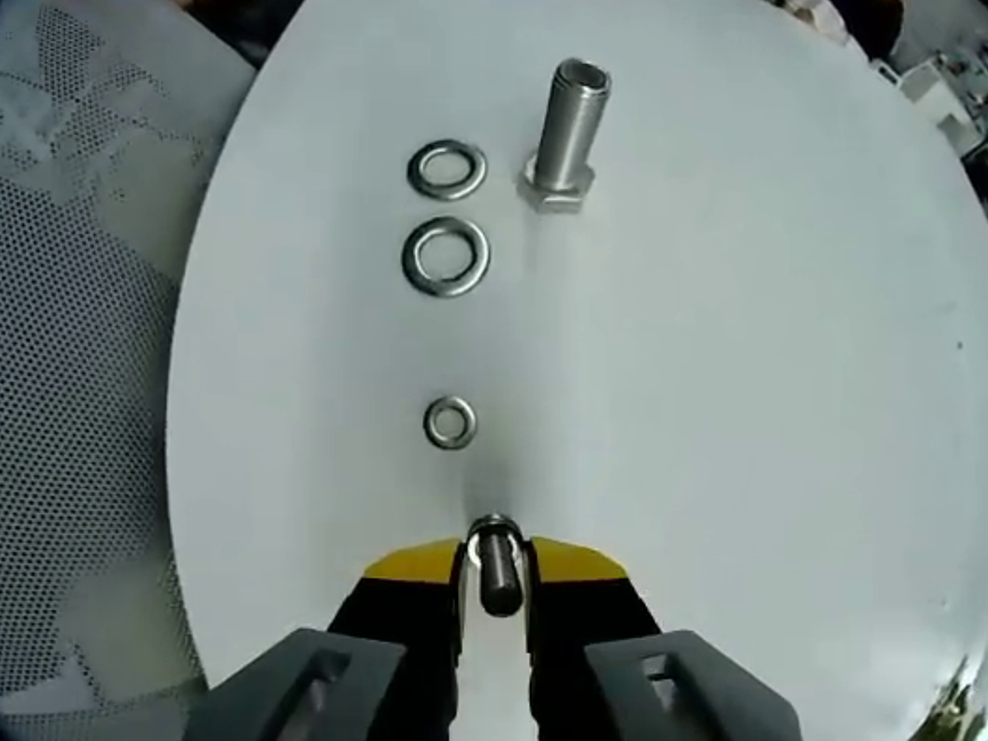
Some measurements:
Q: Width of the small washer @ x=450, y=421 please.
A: 19 mm
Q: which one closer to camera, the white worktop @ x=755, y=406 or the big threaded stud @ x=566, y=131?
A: the big threaded stud
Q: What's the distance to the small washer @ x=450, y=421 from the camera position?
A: 143 mm
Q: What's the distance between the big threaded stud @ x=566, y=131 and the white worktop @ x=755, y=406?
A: 137 mm
